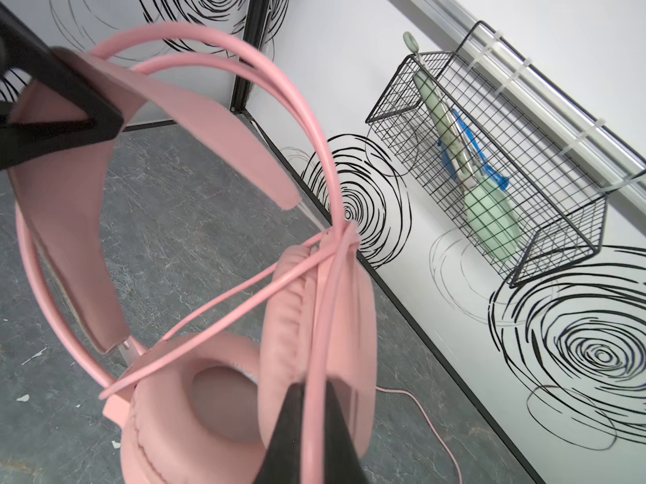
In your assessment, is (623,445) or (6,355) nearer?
(6,355)

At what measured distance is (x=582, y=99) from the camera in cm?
36.1

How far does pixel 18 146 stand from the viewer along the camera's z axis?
0.110m

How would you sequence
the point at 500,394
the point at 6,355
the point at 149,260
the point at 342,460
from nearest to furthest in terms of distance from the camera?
the point at 342,460 → the point at 6,355 → the point at 149,260 → the point at 500,394

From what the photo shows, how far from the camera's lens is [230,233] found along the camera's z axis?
0.531 m

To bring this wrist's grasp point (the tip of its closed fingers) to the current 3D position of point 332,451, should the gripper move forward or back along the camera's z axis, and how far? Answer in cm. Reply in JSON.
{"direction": "back", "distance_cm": 3.1}

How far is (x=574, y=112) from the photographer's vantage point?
13.66 inches

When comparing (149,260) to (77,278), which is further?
(149,260)

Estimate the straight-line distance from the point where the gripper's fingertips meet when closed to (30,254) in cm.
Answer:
17.0

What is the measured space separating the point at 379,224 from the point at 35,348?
2.017 feet

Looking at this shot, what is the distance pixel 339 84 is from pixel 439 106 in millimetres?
347

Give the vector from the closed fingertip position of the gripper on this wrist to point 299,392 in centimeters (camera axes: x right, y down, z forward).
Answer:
(-0.1, -0.6, -1.0)

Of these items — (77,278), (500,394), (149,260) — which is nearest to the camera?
(77,278)

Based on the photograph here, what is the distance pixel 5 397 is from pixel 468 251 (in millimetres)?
709

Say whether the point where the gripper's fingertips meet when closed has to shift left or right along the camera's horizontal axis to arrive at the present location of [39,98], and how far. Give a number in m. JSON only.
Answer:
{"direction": "left", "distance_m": 0.122}

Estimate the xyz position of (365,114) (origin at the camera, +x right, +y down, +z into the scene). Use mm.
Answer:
(88, -250, 571)

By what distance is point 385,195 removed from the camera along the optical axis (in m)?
0.611

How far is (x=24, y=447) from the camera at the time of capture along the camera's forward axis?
0.282 meters

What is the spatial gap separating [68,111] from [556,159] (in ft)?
1.666

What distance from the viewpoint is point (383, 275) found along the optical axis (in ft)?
2.253

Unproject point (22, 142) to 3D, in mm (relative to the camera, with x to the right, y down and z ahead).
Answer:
(-132, -41, 111)

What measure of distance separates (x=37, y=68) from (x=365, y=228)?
2.013ft

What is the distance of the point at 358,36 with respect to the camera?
1.709ft

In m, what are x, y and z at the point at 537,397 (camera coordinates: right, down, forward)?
(0.414, 0.282, 0.549)

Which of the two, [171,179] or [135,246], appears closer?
[135,246]

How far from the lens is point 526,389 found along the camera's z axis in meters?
0.557

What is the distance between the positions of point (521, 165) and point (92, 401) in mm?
648
